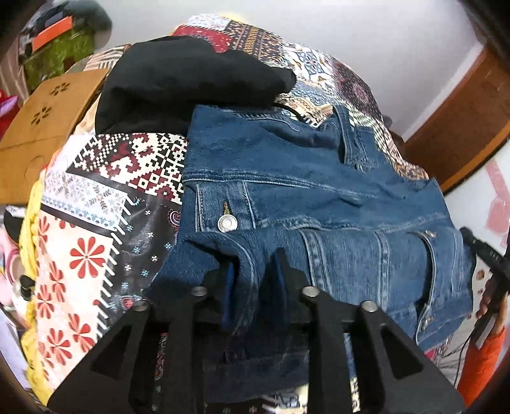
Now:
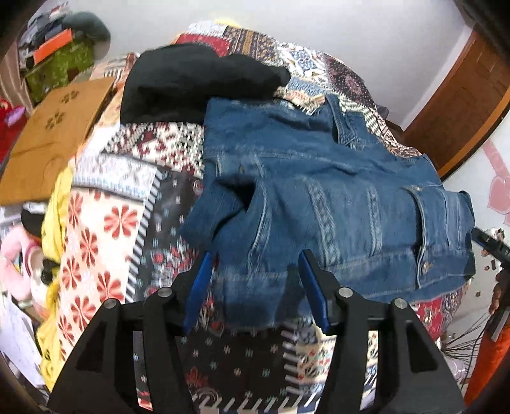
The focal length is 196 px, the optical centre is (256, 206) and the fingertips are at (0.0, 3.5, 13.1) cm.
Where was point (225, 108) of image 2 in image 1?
[215, 118]
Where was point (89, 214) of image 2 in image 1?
[54, 244]
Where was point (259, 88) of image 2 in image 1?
[258, 94]
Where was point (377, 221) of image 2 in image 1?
[385, 283]
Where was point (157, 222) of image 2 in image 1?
[127, 261]
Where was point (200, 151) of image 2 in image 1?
[180, 171]
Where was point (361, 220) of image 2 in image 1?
[368, 285]
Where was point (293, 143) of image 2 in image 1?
[293, 164]
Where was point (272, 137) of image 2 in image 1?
[269, 155]
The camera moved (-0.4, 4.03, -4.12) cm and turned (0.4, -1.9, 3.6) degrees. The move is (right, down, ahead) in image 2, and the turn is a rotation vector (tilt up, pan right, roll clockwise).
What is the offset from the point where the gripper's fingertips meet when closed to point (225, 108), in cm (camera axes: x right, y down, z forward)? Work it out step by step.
In image 1: (215, 118)
Lens distortion: too large to triangulate
Estimated depth ≈ 24.9 cm
Right of the camera ≈ -4.3 cm
Down from the camera ≈ -13.8 cm
Offset = (right, down, depth) - fingertips = (-4.3, -13.8, 24.9) - (0.0, 3.5, 13.1) = (-4.3, -17.3, 11.8) cm
If I closed now, would that point be between the fingertips? no
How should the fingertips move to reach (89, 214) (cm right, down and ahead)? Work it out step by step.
In image 1: (54, 244)
Lens distortion: too large to triangulate
Estimated depth ≈ 15.6 cm
Right of the camera ≈ -18.2 cm
Down from the camera ≈ 0.9 cm
Offset = (right, down, depth) - fingertips = (-18.2, 0.9, 15.6) - (0.0, 3.5, 13.1) = (-18.2, -2.6, 2.5) cm
If I closed now, would that point be between the fingertips? no
